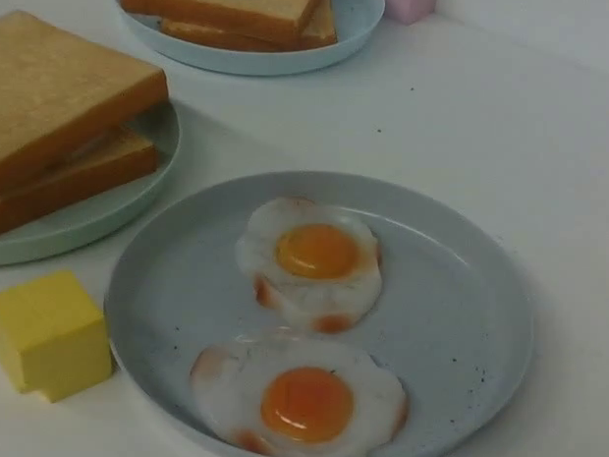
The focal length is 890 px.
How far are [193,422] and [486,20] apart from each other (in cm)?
41.5

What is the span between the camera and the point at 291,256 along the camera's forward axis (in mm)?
421

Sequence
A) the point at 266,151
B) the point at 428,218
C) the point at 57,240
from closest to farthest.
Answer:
the point at 57,240 → the point at 428,218 → the point at 266,151

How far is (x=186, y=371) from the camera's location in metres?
0.373

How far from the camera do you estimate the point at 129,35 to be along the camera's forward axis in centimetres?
60.0

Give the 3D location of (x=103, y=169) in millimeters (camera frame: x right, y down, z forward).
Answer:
(-101, -29, 459)

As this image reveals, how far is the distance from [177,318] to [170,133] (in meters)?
0.134

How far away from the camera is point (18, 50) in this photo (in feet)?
1.603

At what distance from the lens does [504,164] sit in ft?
1.685

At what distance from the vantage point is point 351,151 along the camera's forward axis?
51.3 centimetres

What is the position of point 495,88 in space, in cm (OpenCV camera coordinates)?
(12.5, -9.1, 58.0)

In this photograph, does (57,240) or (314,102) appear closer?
(57,240)

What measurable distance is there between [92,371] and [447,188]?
0.223 metres

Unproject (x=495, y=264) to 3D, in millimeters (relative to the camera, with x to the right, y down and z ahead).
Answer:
(92, 17, 422)

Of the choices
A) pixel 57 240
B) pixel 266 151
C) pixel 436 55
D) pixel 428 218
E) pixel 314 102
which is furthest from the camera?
pixel 436 55

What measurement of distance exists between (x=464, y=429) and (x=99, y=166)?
0.229 meters

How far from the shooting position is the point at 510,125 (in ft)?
1.797

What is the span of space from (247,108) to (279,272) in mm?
159

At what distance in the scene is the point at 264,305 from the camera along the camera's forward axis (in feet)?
1.328

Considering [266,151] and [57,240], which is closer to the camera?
[57,240]

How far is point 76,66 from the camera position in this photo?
47.3 centimetres

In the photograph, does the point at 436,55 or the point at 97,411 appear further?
the point at 436,55

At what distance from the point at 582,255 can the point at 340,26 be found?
257 mm
